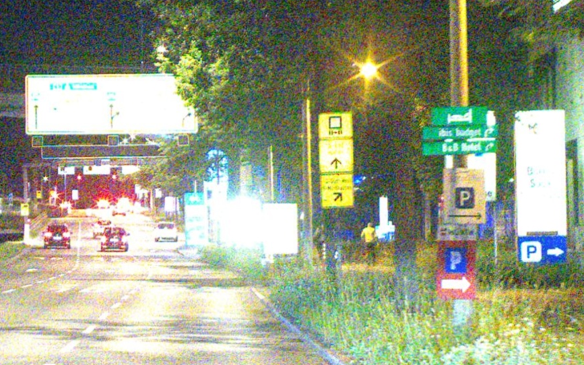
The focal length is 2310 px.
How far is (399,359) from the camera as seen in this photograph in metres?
24.4

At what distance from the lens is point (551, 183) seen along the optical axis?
243 feet

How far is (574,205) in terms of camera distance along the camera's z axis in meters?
73.9

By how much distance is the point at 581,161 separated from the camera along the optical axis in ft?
243

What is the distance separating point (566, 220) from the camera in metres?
73.9

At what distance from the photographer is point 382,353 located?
25450 mm

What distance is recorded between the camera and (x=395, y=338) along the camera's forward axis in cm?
2633
